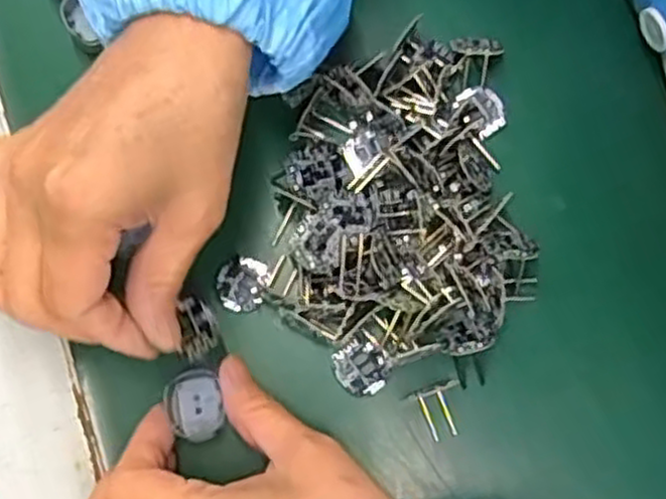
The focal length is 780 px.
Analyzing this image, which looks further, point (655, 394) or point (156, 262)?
point (655, 394)

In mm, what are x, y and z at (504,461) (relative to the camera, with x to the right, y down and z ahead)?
(72, 89, 328)

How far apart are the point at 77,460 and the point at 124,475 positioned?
56 mm

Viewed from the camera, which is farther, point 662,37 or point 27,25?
point 27,25

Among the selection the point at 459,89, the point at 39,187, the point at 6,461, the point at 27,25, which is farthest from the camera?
the point at 27,25

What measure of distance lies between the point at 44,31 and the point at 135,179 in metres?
0.255

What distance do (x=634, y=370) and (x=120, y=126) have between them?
0.237 m

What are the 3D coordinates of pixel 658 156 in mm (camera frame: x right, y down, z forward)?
(148, -42, 354)

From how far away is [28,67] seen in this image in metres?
0.465

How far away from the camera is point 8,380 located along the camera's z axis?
0.331 metres

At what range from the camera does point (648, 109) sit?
0.359 meters

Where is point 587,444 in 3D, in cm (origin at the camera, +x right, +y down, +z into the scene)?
(10.8, 8.3, 33.1)

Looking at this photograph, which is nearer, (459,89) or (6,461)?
(6,461)

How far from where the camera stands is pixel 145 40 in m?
0.272

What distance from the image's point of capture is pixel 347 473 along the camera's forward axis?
0.914ft

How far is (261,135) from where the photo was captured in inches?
13.56

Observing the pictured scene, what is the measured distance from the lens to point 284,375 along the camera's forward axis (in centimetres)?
33.1

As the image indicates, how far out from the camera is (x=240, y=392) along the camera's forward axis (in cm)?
31.3

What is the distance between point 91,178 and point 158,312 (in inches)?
2.54

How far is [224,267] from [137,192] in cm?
9.1

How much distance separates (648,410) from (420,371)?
100mm

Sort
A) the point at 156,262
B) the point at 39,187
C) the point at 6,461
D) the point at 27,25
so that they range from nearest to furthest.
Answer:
the point at 39,187 → the point at 156,262 → the point at 6,461 → the point at 27,25

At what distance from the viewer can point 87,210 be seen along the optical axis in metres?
0.246
